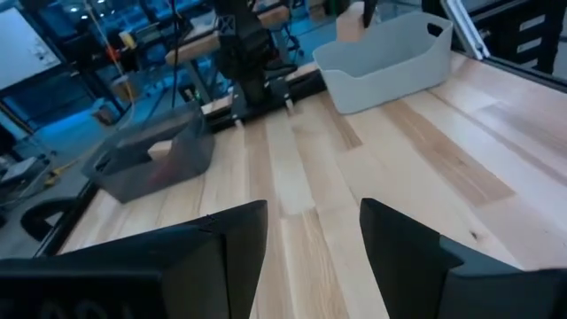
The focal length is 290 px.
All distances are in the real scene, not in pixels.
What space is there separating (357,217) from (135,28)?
4378mm

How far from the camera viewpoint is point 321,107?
519 mm

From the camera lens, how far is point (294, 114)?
534mm

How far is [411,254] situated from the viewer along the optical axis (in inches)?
2.72

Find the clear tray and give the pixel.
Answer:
[381, 53]

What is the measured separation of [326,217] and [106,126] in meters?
4.49

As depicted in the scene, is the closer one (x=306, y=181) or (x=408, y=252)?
(x=408, y=252)

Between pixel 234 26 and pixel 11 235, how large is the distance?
10.390 ft

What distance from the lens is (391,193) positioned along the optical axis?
30.8 cm

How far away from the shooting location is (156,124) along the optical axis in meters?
0.56

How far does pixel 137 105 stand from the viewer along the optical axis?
4.16 meters

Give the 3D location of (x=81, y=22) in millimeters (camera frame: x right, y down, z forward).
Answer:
(-2564, -1755, 3561)

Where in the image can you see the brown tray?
[155, 159]

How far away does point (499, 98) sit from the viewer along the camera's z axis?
14.52 inches

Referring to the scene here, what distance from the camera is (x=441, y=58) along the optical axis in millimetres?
419

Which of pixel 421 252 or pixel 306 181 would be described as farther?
pixel 306 181

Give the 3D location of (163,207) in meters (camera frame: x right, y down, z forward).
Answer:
(-0.189, 0.070, 0.440)

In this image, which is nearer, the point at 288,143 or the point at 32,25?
the point at 288,143

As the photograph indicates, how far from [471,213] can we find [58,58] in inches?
187.81
